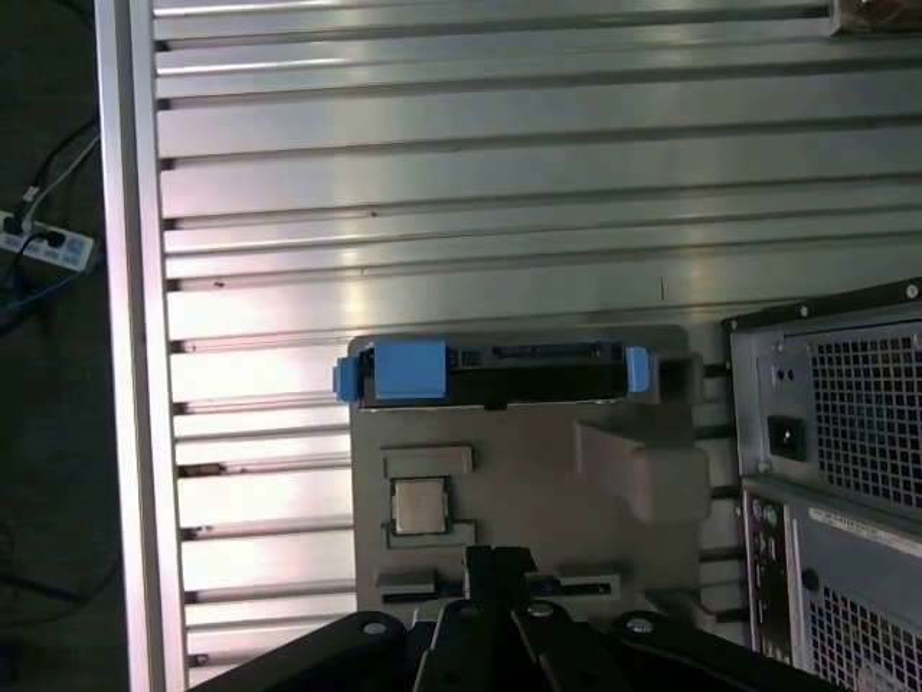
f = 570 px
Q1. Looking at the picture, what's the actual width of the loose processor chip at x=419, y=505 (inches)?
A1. 1.4 inches

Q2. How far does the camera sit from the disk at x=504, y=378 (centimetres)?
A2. 21.5 centimetres

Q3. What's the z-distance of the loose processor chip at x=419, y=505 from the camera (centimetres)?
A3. 34.9 centimetres

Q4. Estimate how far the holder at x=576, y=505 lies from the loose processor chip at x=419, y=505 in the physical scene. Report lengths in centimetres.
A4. 9.9 centimetres

